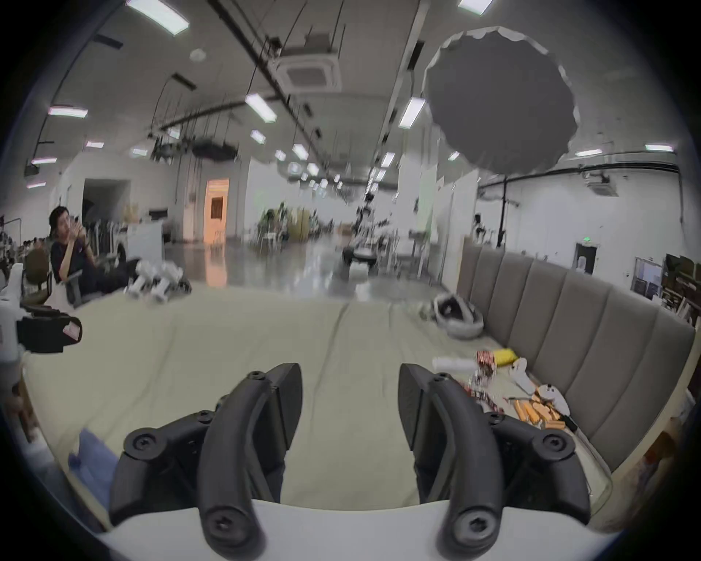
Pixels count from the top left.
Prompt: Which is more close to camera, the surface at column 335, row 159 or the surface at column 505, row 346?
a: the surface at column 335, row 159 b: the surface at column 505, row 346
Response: b

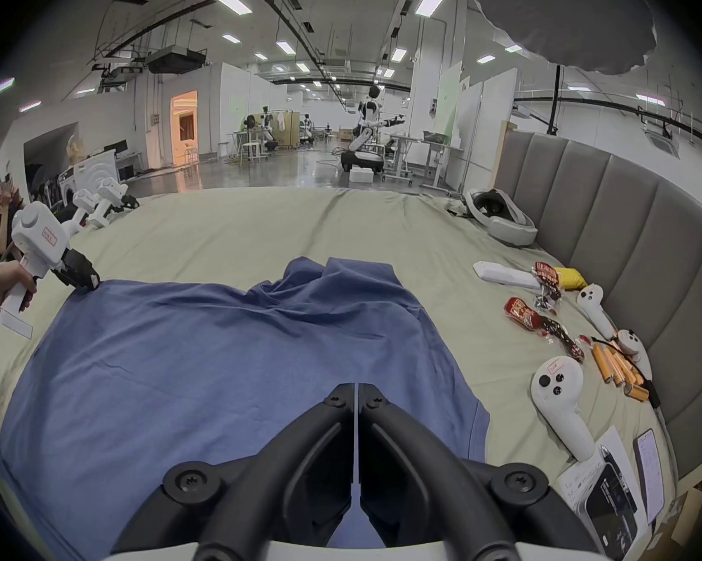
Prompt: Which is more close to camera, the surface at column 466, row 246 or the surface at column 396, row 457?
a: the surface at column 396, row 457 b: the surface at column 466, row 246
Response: a

